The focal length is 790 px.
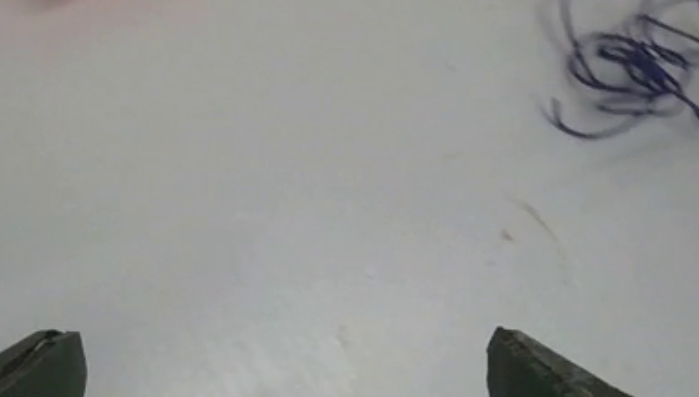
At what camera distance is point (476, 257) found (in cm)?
29.6

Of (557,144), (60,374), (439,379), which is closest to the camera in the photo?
(60,374)

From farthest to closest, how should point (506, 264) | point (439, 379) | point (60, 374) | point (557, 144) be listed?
point (557, 144), point (506, 264), point (439, 379), point (60, 374)

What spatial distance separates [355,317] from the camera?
10.75 inches

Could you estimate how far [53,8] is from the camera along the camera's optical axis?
0.893 feet

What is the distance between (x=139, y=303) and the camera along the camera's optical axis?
250 mm

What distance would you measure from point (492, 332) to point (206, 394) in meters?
0.11

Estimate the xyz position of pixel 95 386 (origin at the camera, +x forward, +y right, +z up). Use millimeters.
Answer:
(237, -79, -59)

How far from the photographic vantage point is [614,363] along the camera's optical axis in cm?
30.2

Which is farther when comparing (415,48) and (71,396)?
(415,48)

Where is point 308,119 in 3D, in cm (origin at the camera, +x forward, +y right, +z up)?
(29.1, -1.5, 2.8)

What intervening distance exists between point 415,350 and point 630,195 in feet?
0.38

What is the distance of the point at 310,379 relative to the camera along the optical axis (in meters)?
0.26

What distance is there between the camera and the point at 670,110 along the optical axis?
34.9 cm

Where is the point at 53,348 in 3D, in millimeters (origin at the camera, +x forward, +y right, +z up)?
(126, -49, -25)

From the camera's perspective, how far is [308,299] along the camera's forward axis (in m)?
0.27

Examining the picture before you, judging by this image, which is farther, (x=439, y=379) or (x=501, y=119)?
(x=501, y=119)

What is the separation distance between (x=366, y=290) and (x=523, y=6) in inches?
5.68

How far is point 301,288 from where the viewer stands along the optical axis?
0.885 feet

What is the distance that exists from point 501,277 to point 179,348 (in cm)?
12.2

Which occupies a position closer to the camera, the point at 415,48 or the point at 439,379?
the point at 439,379

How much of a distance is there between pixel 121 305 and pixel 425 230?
0.369ft

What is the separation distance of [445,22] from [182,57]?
10.8 cm
